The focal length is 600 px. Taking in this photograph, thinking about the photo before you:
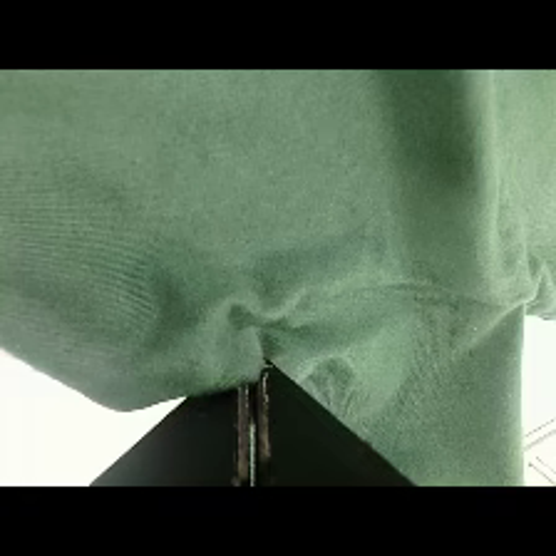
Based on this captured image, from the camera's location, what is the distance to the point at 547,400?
38.2 centimetres

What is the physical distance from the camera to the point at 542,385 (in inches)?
14.17

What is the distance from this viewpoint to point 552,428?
0.41 m

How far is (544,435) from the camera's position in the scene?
1.341 feet

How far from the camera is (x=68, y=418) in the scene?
16.2cm

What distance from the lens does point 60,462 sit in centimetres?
16.8
